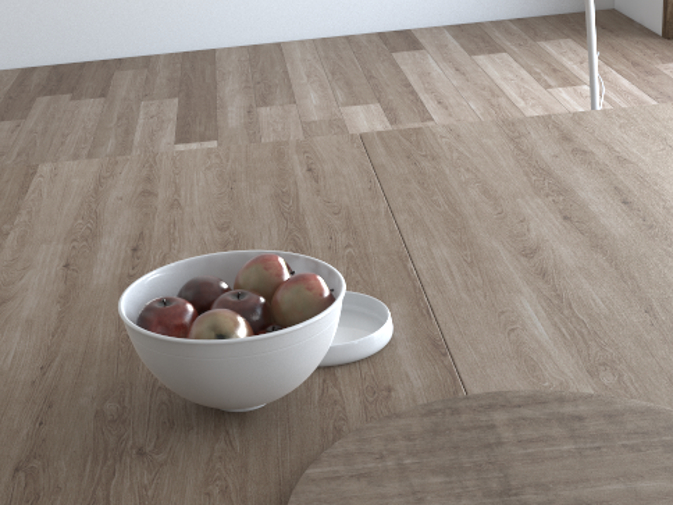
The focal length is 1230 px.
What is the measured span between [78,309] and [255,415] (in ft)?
1.70

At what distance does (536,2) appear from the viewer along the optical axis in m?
7.72

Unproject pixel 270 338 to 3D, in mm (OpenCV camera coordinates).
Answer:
(-84, 110, 1558)

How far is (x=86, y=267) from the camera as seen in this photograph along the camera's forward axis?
226cm

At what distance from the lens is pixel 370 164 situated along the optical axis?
2721 millimetres

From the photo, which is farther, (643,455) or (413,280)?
(413,280)

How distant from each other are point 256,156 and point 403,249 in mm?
709

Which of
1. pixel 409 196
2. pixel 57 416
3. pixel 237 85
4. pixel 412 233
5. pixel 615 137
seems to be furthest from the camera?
pixel 237 85

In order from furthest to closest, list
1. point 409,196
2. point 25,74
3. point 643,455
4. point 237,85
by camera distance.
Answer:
point 25,74 > point 237,85 > point 409,196 > point 643,455

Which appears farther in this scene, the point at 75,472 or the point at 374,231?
the point at 374,231

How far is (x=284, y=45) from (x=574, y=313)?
19.0 ft

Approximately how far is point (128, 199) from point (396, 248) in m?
0.67

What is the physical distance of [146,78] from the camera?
699 cm

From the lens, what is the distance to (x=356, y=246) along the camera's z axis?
89.3 inches

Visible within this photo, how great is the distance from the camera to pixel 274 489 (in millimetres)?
1519

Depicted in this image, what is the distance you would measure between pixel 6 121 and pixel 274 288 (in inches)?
194

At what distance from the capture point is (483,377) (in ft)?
5.79

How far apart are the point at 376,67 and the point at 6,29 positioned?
7.72 feet

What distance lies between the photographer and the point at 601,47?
684 centimetres

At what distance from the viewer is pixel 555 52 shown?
6.83 m

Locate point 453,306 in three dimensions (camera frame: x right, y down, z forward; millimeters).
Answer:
(187, 87, 1995)

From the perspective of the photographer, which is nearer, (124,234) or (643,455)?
(643,455)

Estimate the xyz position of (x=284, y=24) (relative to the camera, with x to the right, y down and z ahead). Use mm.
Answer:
(-330, -1402, 7607)
